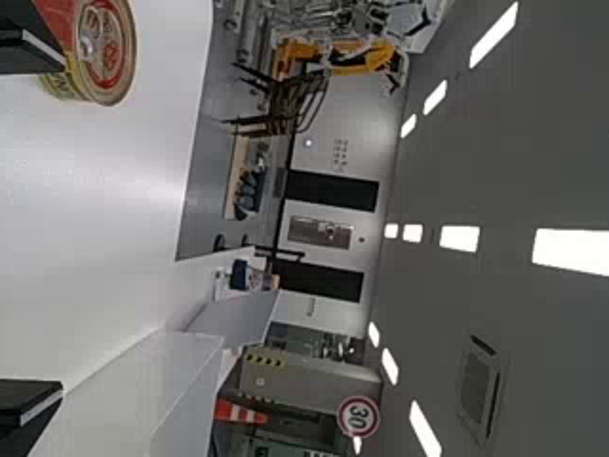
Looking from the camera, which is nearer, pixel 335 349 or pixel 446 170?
pixel 446 170

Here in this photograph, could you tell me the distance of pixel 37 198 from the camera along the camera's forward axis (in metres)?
0.274

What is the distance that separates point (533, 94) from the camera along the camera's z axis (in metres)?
4.016

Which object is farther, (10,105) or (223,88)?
(223,88)

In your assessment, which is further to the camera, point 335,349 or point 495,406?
point 335,349

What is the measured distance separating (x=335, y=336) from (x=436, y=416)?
235.47 inches

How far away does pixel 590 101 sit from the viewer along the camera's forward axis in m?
3.112

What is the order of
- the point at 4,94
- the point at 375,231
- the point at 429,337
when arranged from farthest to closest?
the point at 375,231, the point at 429,337, the point at 4,94

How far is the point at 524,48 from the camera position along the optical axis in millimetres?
4402

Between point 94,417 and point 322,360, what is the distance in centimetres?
863.9

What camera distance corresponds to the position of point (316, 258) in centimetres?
1070.5

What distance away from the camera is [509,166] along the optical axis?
4.239 m

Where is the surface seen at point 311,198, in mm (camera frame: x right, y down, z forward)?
(145, -763, 10697)

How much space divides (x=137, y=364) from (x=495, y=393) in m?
3.870

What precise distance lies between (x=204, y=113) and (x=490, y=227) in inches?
121.82

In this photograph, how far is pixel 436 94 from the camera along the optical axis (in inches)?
305.59

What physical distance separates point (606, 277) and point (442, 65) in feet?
20.102

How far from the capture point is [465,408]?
4.113 m

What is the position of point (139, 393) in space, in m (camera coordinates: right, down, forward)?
(-0.151, 0.151, 0.363)

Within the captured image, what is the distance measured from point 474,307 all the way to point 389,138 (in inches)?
269.13

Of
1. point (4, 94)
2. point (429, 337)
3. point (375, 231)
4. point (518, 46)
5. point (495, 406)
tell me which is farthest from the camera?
point (375, 231)

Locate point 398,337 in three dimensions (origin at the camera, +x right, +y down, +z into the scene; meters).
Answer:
(1.624, 1.915, 7.384)

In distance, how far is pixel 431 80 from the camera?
27.586 ft
